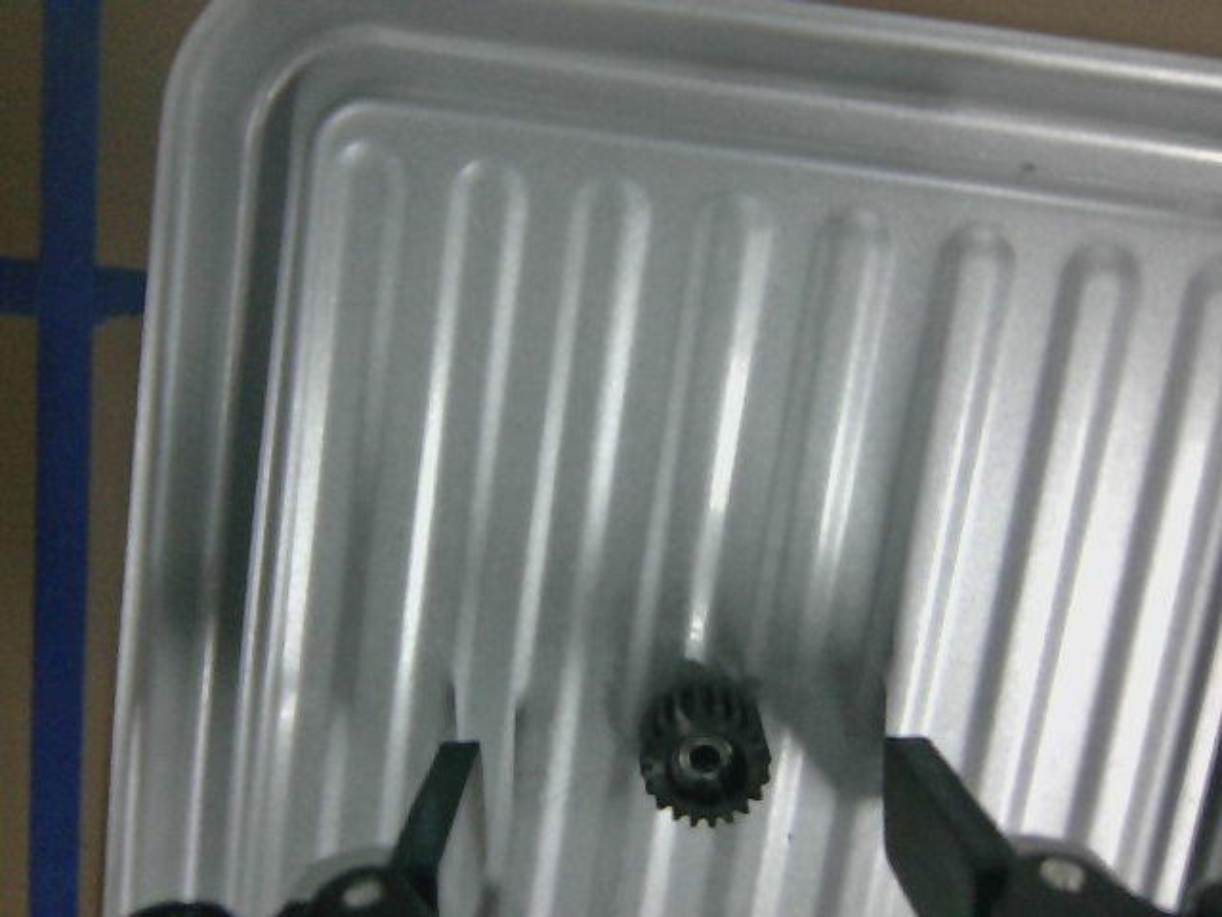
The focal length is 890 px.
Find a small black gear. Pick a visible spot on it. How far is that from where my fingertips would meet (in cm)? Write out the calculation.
Where the fingertips would meet: at (680, 780), depth: about 16.0 cm
Small black gear: at (707, 755), depth: about 15.2 cm
Forward = object depth - fingertip depth = 15.2 - 16.0 = -0.8 cm
Right of the fingertips: about 0.4 cm
Down from the fingertips: about -0.7 cm
Distance = sqrt(forward^2 + right^2 + down^2) = sqrt((-0.8)^2 + 0.4^2 + (-0.7)^2) = 1.1 cm
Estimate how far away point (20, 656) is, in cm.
16.4
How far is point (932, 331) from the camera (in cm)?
15.0
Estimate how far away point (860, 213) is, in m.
0.148
